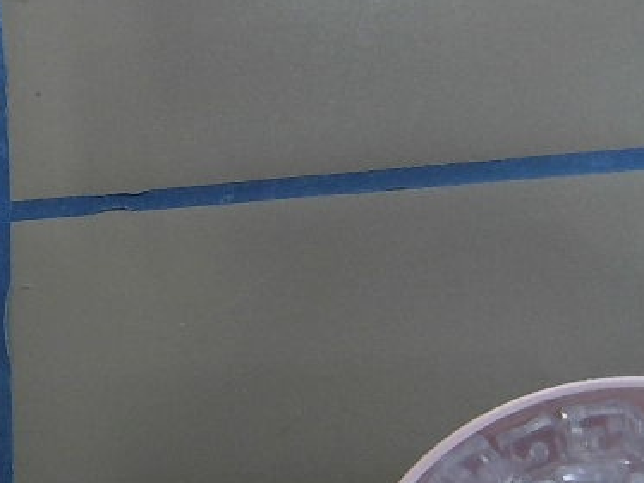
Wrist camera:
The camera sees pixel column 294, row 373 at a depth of three hundred sixty-seven millimetres.
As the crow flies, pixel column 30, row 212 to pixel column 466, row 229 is two hundred nine millimetres.
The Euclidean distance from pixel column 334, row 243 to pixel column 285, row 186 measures thirty-five millimetres.
